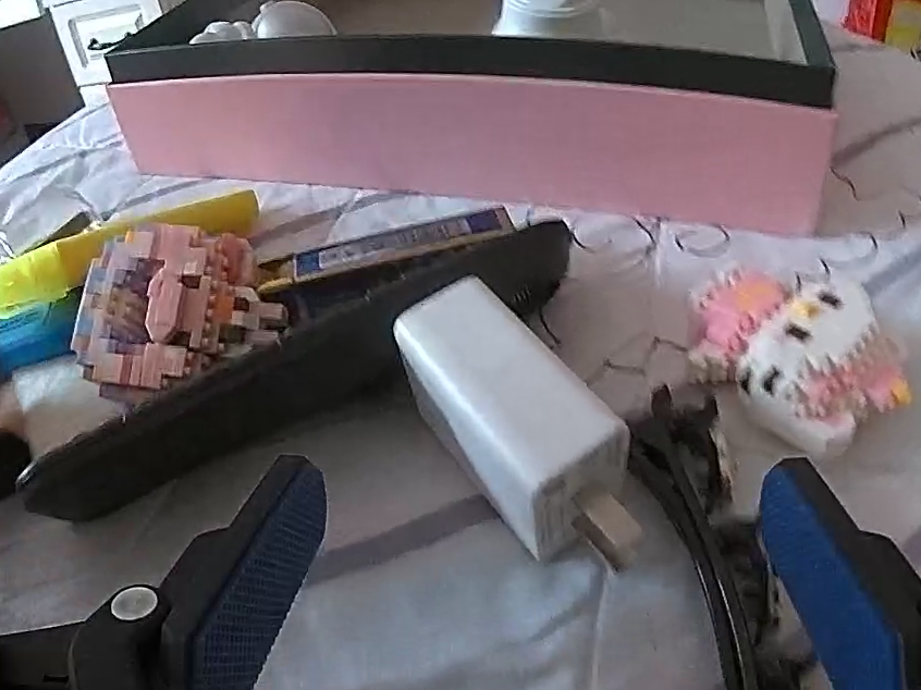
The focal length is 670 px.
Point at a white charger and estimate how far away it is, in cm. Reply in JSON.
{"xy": [520, 407], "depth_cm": 11.9}
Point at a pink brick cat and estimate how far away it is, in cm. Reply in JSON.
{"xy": [803, 353], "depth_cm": 13.9}
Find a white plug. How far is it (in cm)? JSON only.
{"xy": [548, 4], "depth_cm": 23.8}
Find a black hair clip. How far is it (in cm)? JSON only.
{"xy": [738, 636], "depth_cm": 10.7}
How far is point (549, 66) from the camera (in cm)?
19.0
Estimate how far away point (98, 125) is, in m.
0.29
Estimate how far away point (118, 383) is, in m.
0.15
